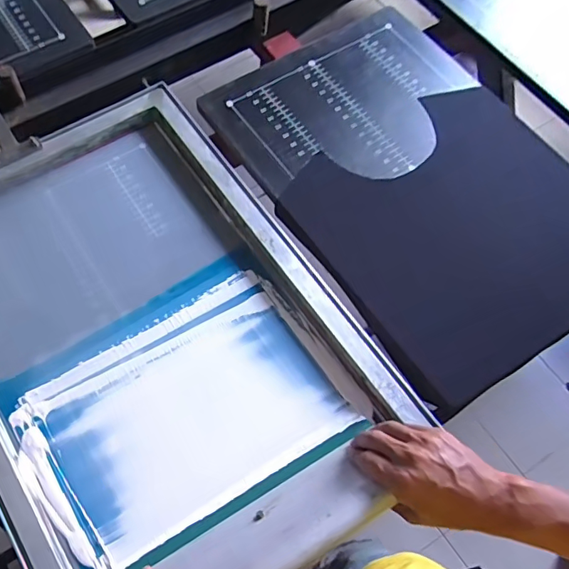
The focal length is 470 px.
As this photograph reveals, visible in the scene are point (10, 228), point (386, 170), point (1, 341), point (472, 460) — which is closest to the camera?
point (472, 460)

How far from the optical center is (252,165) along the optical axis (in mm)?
718

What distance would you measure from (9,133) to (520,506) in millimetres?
752

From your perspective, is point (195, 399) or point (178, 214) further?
point (178, 214)

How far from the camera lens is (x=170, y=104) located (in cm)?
72.9

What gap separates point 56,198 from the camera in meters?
0.653

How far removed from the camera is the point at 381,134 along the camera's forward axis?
30.97 inches

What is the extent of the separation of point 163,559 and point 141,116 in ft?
2.004

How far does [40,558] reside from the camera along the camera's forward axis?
423mm

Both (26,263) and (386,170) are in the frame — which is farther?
(386,170)

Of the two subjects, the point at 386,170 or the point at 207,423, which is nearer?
the point at 207,423

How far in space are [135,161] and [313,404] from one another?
0.434 metres

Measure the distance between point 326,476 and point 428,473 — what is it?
107 mm

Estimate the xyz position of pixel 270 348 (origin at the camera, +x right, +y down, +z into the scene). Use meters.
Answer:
(-0.022, 0.084, 0.600)

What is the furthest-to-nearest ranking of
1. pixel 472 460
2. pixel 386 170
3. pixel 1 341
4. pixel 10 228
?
pixel 386 170, pixel 10 228, pixel 1 341, pixel 472 460

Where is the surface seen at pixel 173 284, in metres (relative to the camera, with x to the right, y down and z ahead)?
(-0.154, 0.003, 0.629)

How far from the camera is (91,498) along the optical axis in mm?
479

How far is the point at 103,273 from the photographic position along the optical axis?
621 millimetres

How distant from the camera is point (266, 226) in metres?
0.650

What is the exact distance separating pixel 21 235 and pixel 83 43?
1.191 ft

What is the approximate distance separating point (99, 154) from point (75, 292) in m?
0.224

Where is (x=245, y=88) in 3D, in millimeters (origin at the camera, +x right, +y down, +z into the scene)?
(-71, -302, 797)

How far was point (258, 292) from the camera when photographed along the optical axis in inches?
24.71
